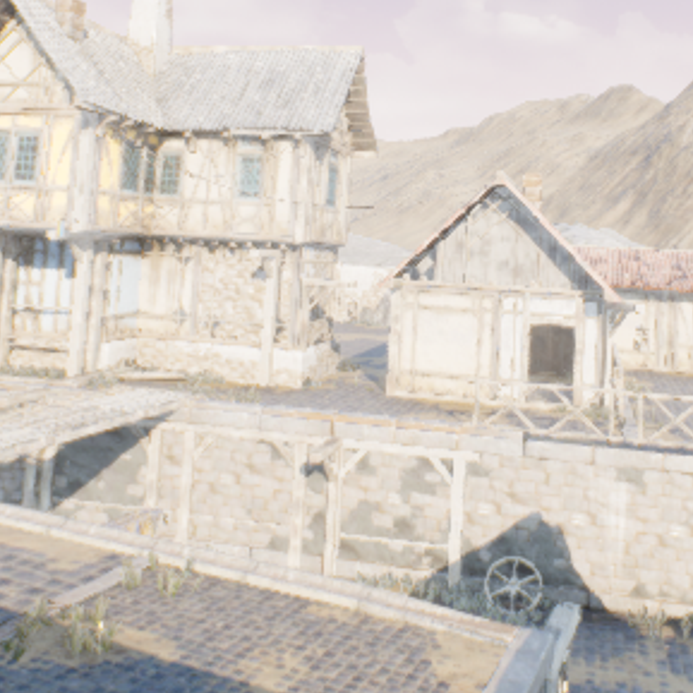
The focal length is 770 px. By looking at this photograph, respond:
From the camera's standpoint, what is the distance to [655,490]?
16194 mm

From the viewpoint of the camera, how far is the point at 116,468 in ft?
65.7

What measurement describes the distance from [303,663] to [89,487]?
13406 mm

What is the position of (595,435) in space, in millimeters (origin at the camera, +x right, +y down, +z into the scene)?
(5364, 1780, 16526)

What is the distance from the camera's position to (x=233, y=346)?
22.7 metres

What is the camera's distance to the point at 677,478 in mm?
16022

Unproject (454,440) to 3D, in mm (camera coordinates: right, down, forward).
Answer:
(2427, 1878, 17286)

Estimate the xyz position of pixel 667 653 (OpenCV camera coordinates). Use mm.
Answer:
(6056, 5534, 15078)

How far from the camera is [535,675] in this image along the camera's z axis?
25.9ft

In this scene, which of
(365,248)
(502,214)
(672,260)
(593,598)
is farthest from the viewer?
(365,248)

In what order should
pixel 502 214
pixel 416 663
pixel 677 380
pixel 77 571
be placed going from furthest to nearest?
pixel 677 380
pixel 502 214
pixel 77 571
pixel 416 663

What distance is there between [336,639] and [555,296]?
13173 mm

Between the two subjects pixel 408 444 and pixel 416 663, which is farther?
pixel 408 444

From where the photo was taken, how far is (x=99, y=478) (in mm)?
20184

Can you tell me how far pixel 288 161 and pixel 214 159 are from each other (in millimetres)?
2229

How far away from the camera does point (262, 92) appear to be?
21.9 metres

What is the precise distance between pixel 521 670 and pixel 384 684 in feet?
4.30

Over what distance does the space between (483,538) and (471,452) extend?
184 cm

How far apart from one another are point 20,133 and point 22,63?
180 cm

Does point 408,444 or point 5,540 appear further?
point 408,444

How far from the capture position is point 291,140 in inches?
831

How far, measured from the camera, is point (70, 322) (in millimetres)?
22555

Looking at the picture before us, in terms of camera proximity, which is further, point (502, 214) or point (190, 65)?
point (190, 65)
